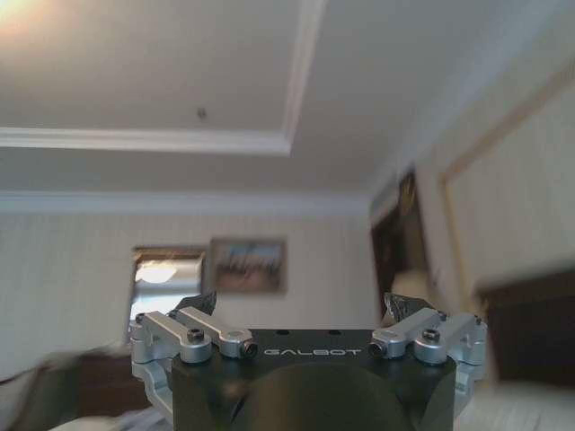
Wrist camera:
Quick one: depth of the spot at pixel <23, 123>? -> Depth: 2.80 meters.
How big is the depth gap between the spot at pixel <140, 219> and the spot at pixel <278, 139>? -> Around 0.68 meters deeper.
Report the depth value at the spot at pixel <255, 260>. -> Looks like 3.74 meters.
how far apart the spot at pixel <23, 123> and the spot at pixel <255, 260> -> roughly 2.36 meters
How far off is the spot at pixel <249, 221> from whoever took this picture? -> The camera is 3.89 meters from the spot at pixel <249, 221>.
What depth would a depth sensor at the camera report for the spot at pixel <208, 161>? -> 3.20 meters.
